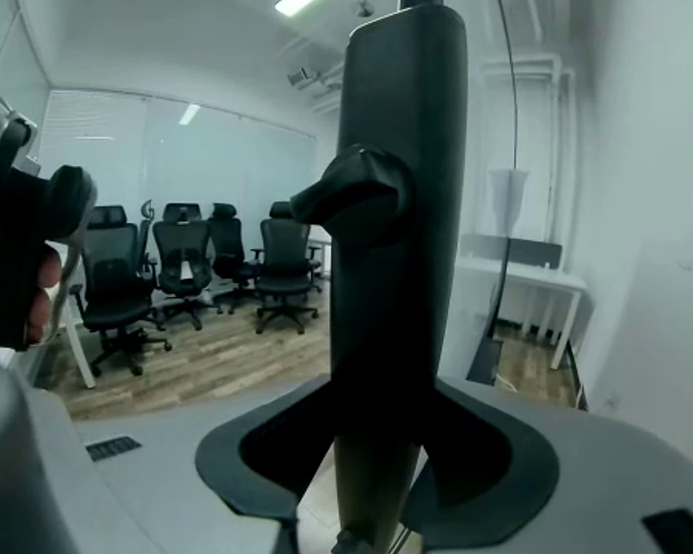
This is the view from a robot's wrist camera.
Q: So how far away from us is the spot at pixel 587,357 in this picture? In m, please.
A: 1.125 meters
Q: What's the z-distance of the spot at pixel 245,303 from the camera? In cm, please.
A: 274.2 centimeters
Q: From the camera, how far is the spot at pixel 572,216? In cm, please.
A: 155.1 centimeters
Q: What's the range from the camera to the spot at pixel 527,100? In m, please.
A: 1.596 meters
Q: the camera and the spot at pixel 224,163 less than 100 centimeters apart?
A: No
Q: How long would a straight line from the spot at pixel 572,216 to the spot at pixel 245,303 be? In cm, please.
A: 365.3 centimeters
